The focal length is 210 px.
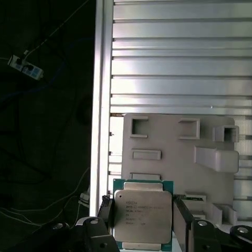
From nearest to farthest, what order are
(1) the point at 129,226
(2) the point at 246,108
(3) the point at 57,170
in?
(1) the point at 129,226 < (2) the point at 246,108 < (3) the point at 57,170

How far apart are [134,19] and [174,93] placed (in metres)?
0.180

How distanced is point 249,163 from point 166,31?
31.4 centimetres

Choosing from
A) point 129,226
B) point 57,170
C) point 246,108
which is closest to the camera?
point 129,226

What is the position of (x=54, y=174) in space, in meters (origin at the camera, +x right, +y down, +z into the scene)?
(-0.441, 0.303, 1.266)

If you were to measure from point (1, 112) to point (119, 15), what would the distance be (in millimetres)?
1166

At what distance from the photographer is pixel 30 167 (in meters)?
1.274

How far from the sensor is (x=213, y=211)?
0.385m

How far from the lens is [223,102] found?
417 millimetres

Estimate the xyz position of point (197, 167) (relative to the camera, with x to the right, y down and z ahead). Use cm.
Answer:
(13.9, 8.1, 40.6)

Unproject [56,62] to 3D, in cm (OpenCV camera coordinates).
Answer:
(-43.9, -39.6, 130.2)

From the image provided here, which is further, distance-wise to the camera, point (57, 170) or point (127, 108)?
point (57, 170)

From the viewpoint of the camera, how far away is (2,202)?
1.285 meters

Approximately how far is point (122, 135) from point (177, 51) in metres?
0.207

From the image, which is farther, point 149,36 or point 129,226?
point 149,36

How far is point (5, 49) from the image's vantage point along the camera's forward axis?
1327mm

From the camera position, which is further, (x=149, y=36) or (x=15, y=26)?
(x=15, y=26)

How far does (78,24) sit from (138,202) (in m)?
1.383

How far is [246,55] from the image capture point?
1.373 feet

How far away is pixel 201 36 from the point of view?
428 mm

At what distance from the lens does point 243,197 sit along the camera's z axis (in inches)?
15.84

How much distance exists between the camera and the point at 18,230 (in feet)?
4.180

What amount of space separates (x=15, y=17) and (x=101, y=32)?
1227 millimetres
